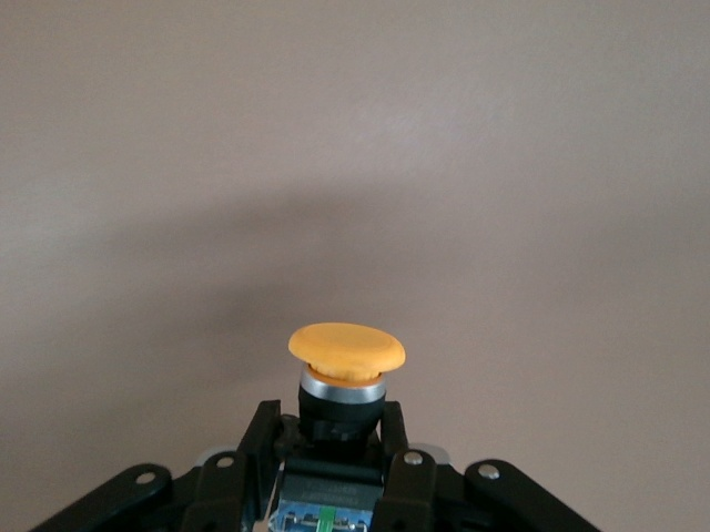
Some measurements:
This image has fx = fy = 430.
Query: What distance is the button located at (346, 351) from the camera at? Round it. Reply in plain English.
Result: I'd say 14 cm.
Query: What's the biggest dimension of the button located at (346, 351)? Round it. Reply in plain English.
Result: Best guess, 4 cm.
